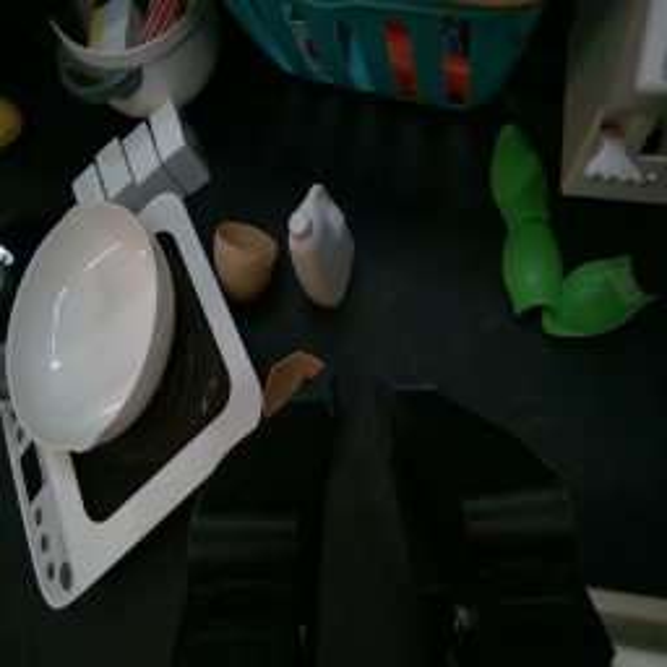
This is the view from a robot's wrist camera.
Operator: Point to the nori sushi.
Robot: This photo doesn't show any nori sushi.
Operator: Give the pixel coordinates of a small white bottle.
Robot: (x=319, y=243)
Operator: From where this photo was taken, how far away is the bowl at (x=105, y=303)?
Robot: 10.4 in
